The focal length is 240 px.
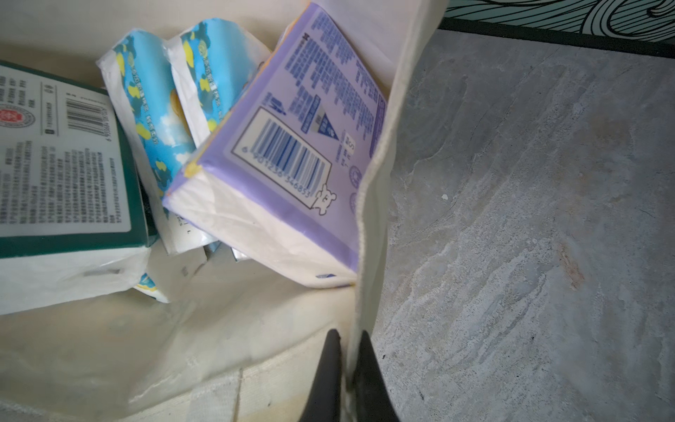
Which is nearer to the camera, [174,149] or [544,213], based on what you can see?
[174,149]

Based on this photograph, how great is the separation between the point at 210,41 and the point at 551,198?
404 mm

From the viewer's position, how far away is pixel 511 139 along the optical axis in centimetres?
33.6

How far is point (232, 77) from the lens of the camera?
4.93 inches

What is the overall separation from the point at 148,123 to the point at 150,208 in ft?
0.17

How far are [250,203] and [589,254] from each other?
16.26 inches

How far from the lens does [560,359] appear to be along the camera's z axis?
291 mm

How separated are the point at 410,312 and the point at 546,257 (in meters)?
0.19

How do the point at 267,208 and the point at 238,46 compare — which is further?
the point at 238,46

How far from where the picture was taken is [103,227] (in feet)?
0.42

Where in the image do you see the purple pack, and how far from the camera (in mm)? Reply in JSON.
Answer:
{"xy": [291, 165], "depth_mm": 105}

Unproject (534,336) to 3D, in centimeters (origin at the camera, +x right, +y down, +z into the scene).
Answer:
(23.8, 15.0, 29.6)

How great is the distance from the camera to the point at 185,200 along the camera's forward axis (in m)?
0.10

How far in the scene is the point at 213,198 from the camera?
9.4 cm

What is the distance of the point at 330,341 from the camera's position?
85 mm

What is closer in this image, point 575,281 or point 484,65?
point 575,281

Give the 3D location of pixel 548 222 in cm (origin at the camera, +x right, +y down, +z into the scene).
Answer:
(27.1, 1.7, 31.2)

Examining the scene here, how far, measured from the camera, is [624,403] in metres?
0.28
